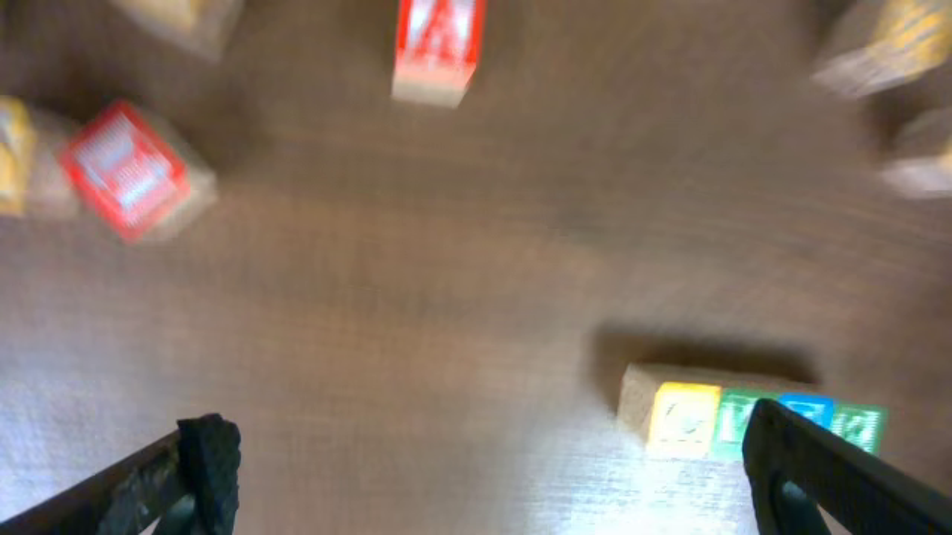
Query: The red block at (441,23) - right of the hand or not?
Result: No.
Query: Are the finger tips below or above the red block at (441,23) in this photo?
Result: Below.
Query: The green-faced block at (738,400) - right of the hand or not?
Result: Yes.
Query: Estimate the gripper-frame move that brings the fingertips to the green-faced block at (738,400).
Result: 117 mm to the right, 74 mm down, 95 mm forward.
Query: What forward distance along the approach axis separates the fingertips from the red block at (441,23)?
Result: 125 mm.
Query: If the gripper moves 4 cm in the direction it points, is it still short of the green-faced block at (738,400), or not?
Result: Yes.
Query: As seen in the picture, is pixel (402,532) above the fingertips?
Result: No.
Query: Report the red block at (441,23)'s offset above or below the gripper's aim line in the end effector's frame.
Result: 76 mm up.
